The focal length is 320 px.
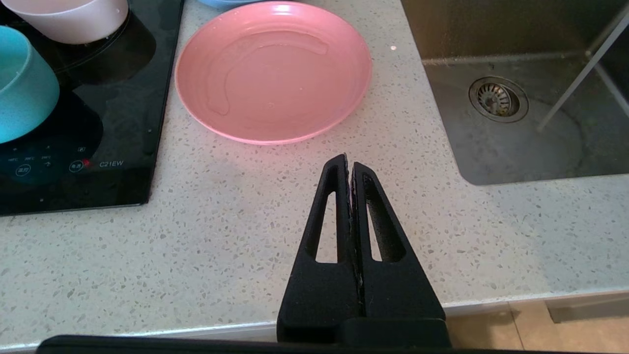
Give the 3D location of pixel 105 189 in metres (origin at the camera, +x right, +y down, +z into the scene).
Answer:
(-0.195, 0.006, 0.293)

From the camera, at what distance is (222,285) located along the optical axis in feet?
0.848

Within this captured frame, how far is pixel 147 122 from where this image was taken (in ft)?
1.081

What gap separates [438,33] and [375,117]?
43.6 cm

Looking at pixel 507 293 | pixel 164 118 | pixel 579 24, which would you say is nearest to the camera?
pixel 507 293

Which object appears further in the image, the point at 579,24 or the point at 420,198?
the point at 579,24

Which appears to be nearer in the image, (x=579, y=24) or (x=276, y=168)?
(x=276, y=168)

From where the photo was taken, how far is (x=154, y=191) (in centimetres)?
29.5

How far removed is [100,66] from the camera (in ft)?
1.204

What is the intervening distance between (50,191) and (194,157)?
0.132m

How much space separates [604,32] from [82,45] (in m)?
0.944

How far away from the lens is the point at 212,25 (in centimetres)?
38.1

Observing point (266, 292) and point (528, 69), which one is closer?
point (266, 292)

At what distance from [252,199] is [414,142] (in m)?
0.170

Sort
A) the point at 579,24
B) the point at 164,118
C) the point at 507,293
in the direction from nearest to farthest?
1. the point at 507,293
2. the point at 164,118
3. the point at 579,24

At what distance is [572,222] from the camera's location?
0.925 feet

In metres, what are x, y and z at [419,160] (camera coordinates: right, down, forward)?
(0.100, -0.022, 0.312)

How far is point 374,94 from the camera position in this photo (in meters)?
0.351

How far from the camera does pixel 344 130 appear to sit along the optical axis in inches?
12.89

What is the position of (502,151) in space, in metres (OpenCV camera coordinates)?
(0.341, -0.058, 0.584)

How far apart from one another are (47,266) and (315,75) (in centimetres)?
31.1

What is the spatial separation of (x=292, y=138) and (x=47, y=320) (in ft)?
0.804

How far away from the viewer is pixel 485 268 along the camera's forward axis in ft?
0.865
